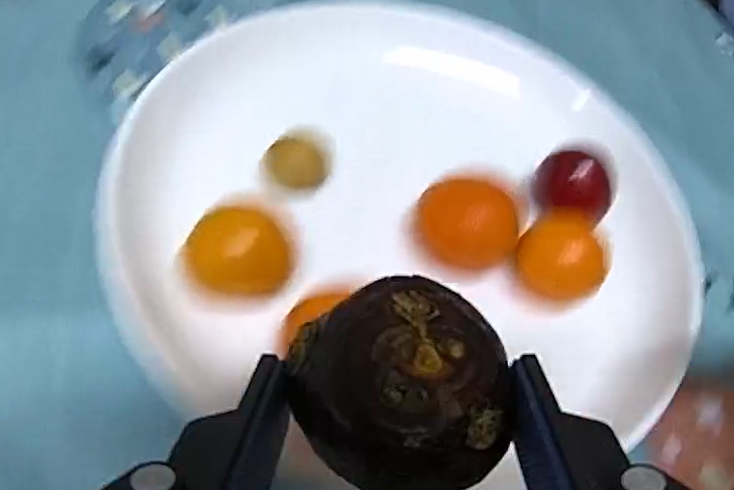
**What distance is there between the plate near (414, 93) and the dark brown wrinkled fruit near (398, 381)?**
9 inches

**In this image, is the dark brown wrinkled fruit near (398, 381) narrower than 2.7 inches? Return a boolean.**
true

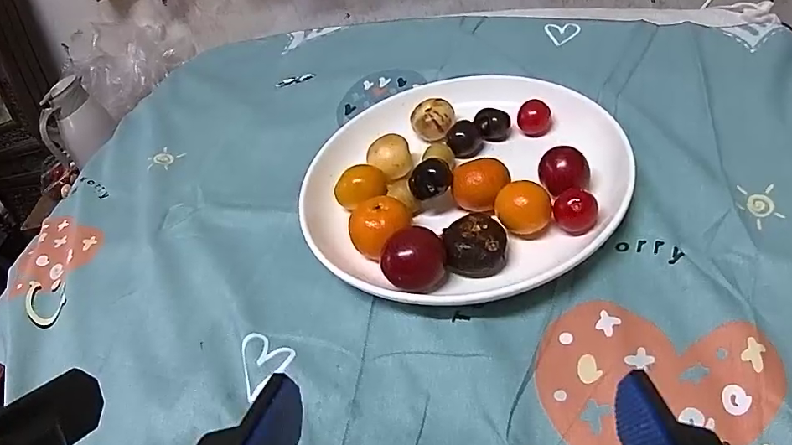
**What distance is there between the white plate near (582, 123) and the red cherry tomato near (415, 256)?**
8 inches

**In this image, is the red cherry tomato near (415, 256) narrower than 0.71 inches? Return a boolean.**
false

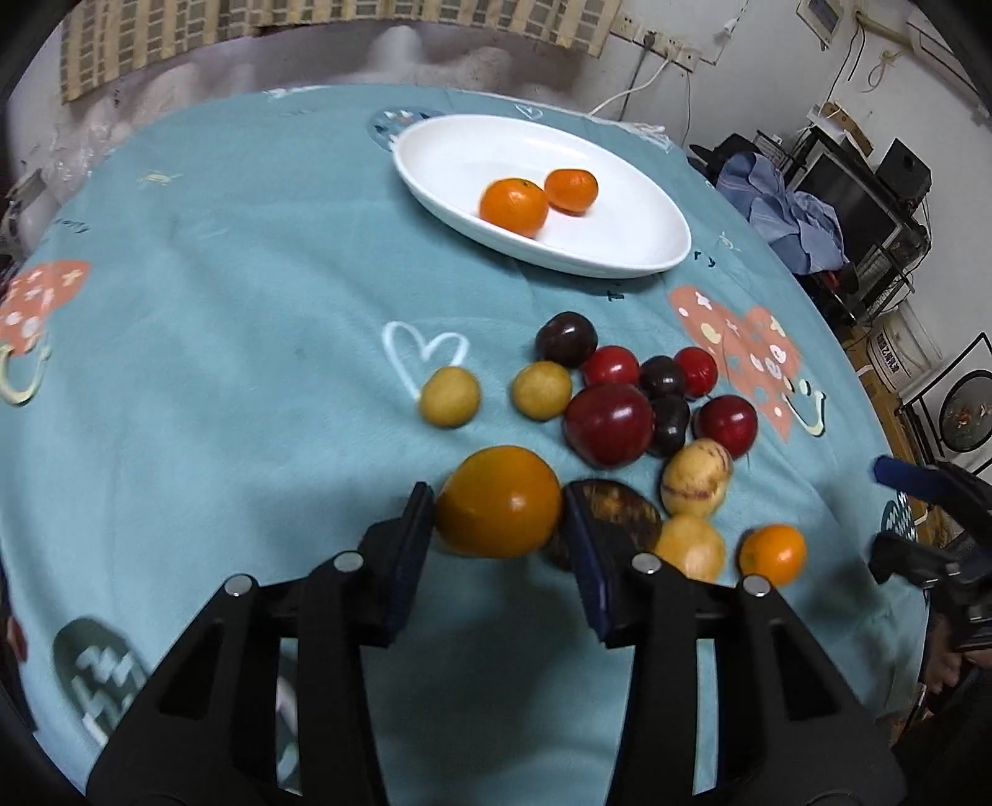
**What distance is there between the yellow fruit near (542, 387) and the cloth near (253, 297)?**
6 inches

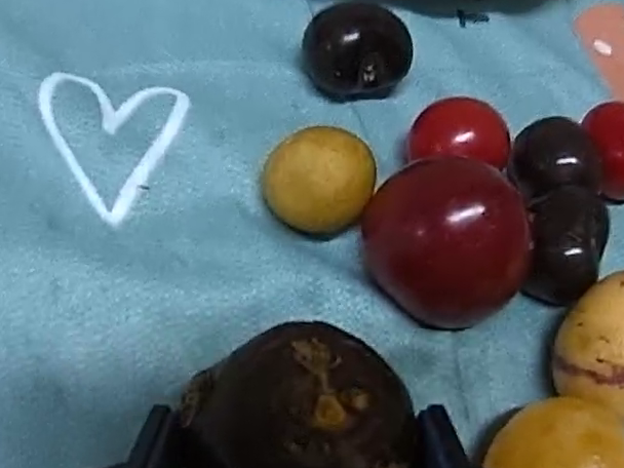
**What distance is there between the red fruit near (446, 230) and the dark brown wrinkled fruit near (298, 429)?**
2 inches

